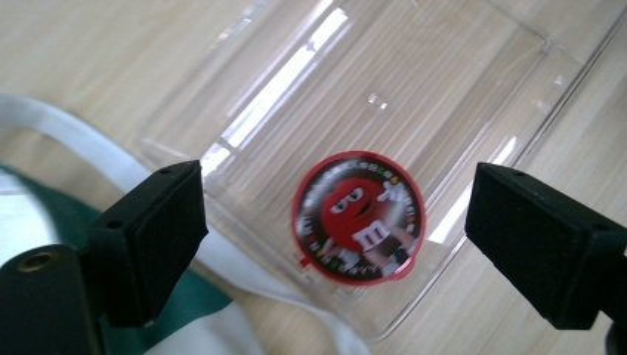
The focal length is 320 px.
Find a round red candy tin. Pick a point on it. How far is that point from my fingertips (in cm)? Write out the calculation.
Where the fingertips would meet: at (342, 183), depth ≈ 11.2 cm
Round red candy tin: at (358, 218), depth ≈ 15.5 cm
Ahead = object depth - fingertip depth = 15.5 - 11.2 = 4.3 cm
Right of the fingertips ≈ 1.2 cm
Down from the fingertips ≈ 1.8 cm
Straight-line distance = √(ahead² + right² + down²) = √(4.3² + 1.2² + 1.8²) = 4.8 cm
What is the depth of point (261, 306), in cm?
22.4
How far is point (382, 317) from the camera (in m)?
0.223
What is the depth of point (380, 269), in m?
0.150
